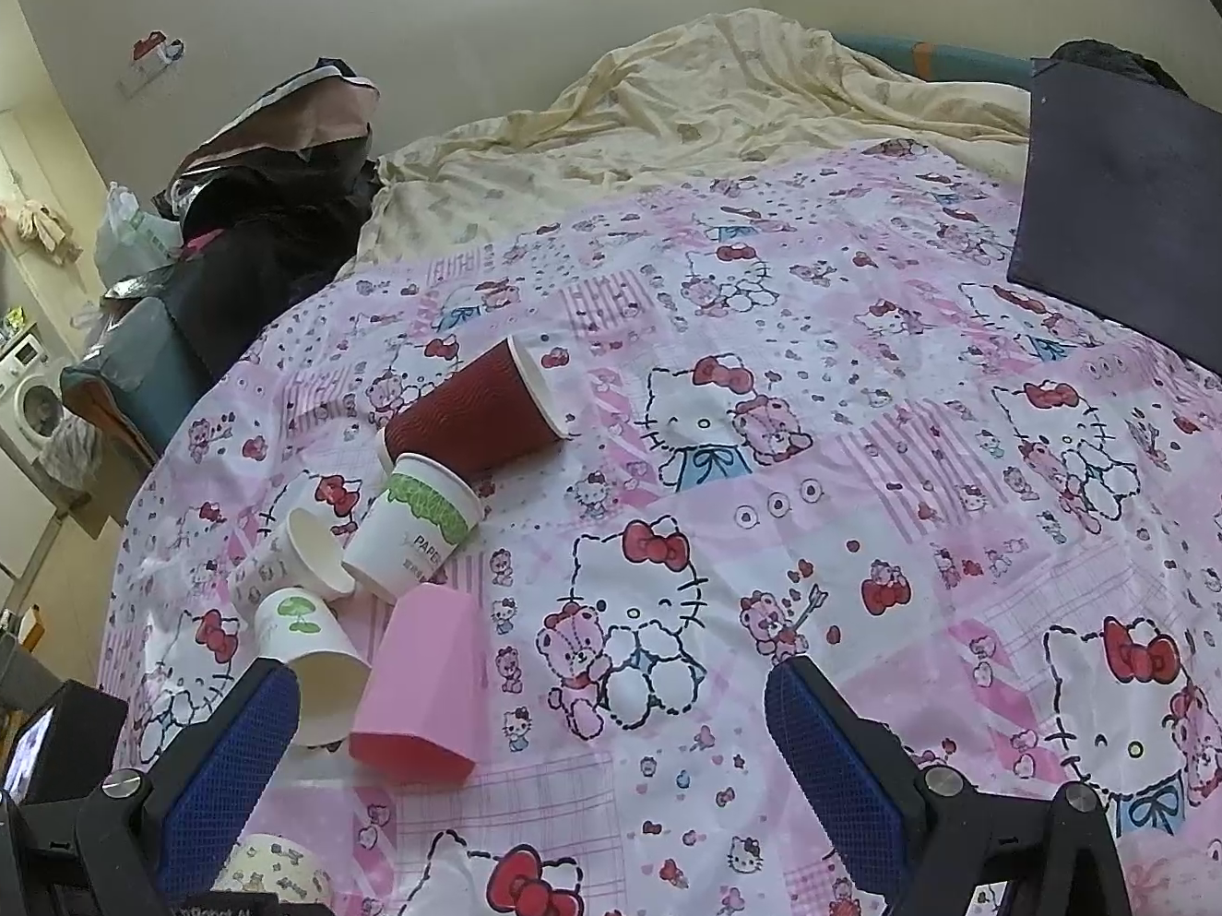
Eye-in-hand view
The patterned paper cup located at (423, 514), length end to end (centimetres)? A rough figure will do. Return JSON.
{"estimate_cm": 9}
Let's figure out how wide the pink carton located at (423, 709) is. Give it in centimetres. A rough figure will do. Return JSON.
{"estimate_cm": 6}
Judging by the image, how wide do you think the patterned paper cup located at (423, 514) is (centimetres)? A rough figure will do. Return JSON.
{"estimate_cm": 6}
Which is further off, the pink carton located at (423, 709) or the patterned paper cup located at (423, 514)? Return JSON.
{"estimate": "patterned paper cup"}
